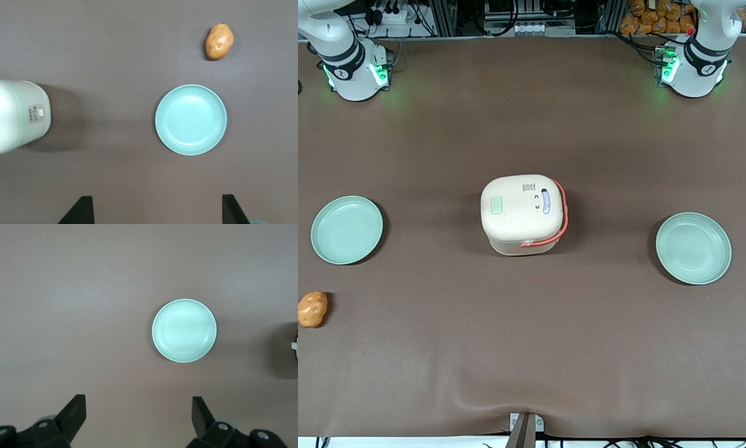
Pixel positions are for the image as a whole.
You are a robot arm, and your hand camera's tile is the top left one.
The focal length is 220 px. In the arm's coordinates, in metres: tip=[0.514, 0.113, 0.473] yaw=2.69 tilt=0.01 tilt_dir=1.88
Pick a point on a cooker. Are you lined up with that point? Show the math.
Cooker: at (15, 124)
Spot straight below the gripper: (169, 113)
Offset right in the image ≈ -0.320 m
Offset up in the image ≈ 0.005 m (as if seen from straight overhead; perspective puts the point's pixel below the landing spot)
Image right, in the arm's axes = (cos(yaw), sin(yaw)) = (cos(2.69), sin(2.69)) = (-0.900, 0.436)
Image up, in the arm's axes = (-sin(yaw), cos(yaw)) = (-0.436, -0.900)
Move = offset right × image right + offset up × image up = -0.320 × (-0.900, 0.436) + 0.005 × (-0.436, -0.900) = (0.286, -0.144) m
Target = tip + move = (0.514, 0.113) + (0.286, -0.144) = (0.800, -0.031) m
Distance to move = √(0.286² + (-0.144)²) = 0.320 m
Lined up (within 0.02 m)? 0.320 ≥ 0.02, so no
